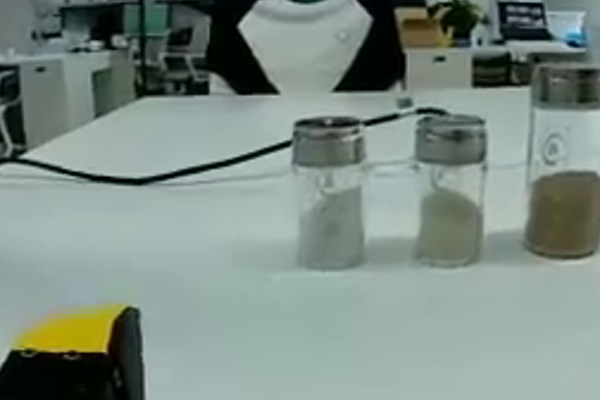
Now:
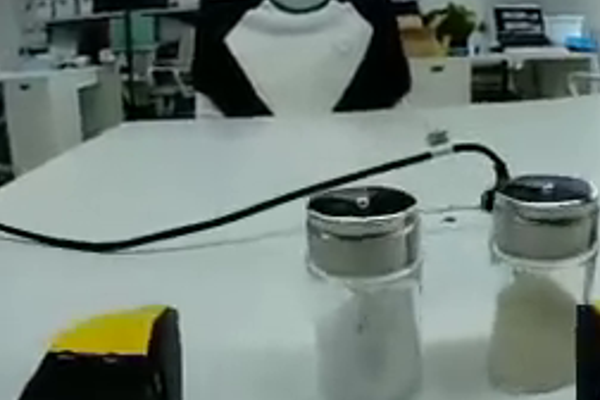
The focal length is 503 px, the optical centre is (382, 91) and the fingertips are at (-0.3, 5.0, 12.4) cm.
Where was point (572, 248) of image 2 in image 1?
[470, 160]
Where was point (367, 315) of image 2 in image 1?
[329, 202]
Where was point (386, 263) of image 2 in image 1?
[344, 159]
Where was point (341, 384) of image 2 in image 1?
[311, 251]
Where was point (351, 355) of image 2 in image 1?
[316, 228]
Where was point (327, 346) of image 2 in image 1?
[303, 228]
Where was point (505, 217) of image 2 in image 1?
[422, 136]
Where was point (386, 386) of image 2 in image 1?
[341, 253]
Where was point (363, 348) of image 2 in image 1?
[324, 222]
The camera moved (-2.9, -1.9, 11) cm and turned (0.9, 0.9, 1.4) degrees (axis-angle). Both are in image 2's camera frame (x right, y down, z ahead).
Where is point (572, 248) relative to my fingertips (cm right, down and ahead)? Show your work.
Match in image 1: (470, 160)
Lens distortion: too large to triangulate
Estimated depth: about 18.2 cm
Right of the camera: about 7.6 cm
Down from the camera: about 6.2 cm
Offset = (right, down, depth) - fingertips = (7.6, 6.2, 18.2) - (-0.3, 5.0, 12.4) = (7.9, 1.2, 5.8) cm
Would the fingertips close on that exact spot? no
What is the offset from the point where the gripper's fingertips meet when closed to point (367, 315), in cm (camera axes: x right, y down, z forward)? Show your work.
Match in image 1: (329, 202)
Lens distortion: too large to triangulate
Estimated depth: about 17.9 cm
Right of the camera: about -0.5 cm
Down from the camera: about 8.6 cm
Offset = (right, down, depth) - fingertips = (-0.5, 8.6, 17.9) - (-0.3, 5.0, 12.4) = (-0.2, 3.6, 5.5) cm
Would the fingertips close on that exact spot? no
